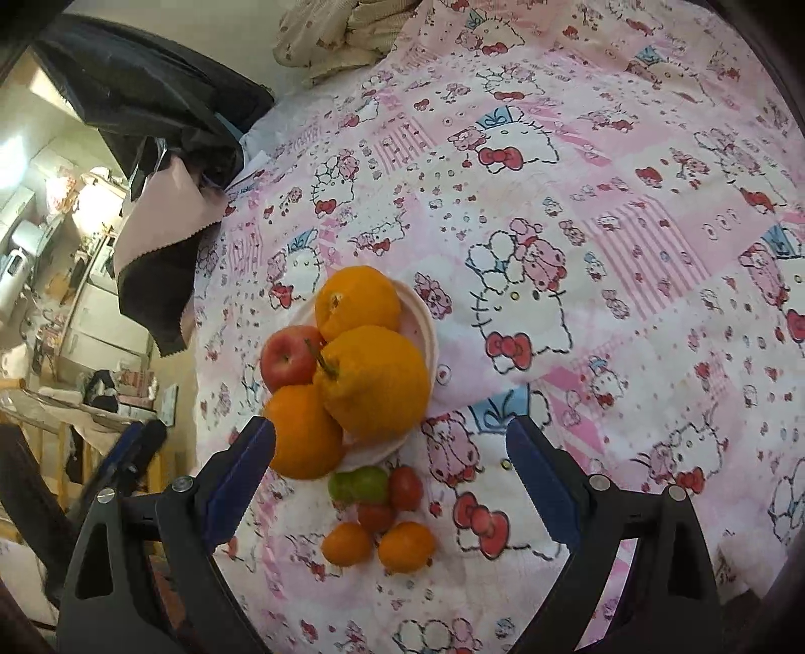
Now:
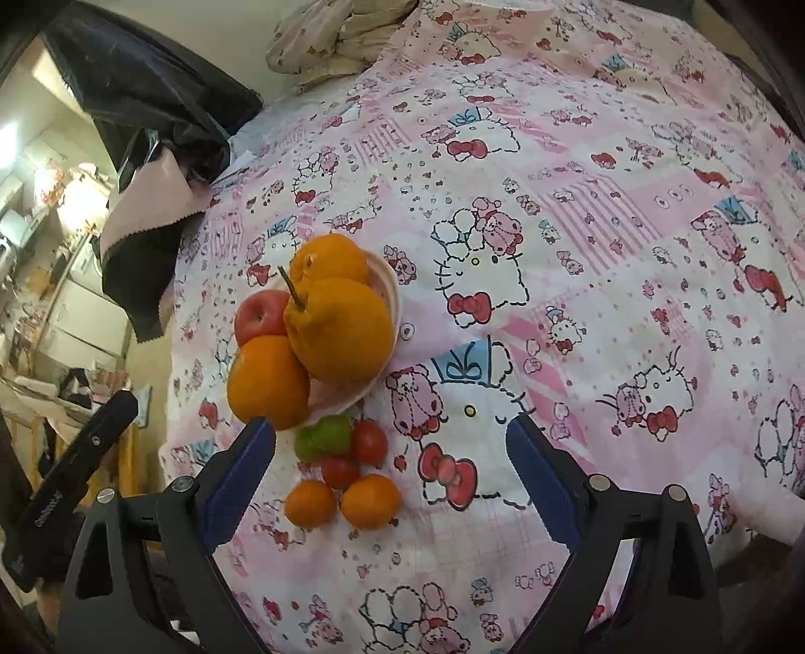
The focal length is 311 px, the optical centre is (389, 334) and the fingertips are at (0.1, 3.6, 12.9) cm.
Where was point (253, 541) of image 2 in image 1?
[290, 569]
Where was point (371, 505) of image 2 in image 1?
[406, 548]
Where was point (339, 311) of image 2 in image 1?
[373, 378]
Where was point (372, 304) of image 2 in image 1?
[405, 359]
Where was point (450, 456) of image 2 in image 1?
[484, 506]
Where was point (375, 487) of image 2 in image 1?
[410, 532]
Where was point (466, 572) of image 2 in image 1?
[493, 611]
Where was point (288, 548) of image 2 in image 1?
[325, 579]
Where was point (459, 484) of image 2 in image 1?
[492, 534]
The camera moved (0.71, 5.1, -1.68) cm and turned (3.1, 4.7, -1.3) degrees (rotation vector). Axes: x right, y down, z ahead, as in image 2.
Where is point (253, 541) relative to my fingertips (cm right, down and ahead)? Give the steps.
In image 1: (290, 569)
Lens distortion: too large to triangulate
Depth by eye ≈ 23.9 cm
Right of the camera ≈ -13.7 cm
Down from the camera ≈ 20.8 cm
From the fingertips = (right, down, depth) - fingertips = (-13.7, 20.8, 23.9) - (0.1, 3.6, 12.9) = (-13.8, 17.2, 11.0) cm
Between the fingers? no
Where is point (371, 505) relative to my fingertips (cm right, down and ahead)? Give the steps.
In image 1: (406, 548)
Lens distortion: too large to triangulate
Depth by eye ≈ 19.0 cm
Right of the camera ≈ -1.2 cm
Down from the camera ≈ 11.8 cm
From the fingertips = (right, down, depth) - fingertips = (-1.2, 11.8, 19.0) - (0.1, 3.6, 12.9) = (-1.3, 8.2, 6.1) cm
Between the fingers? no
